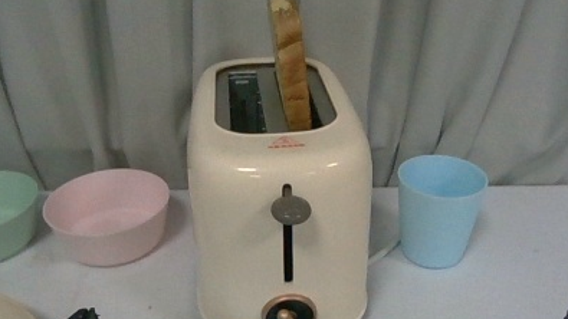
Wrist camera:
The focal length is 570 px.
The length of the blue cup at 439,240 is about 4.0 in.
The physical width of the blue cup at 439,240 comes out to 2.5 in.
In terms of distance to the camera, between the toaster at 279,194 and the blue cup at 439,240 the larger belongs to the blue cup.
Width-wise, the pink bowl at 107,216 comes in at 4.3 in.
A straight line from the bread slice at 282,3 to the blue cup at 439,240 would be 9.5 in long.
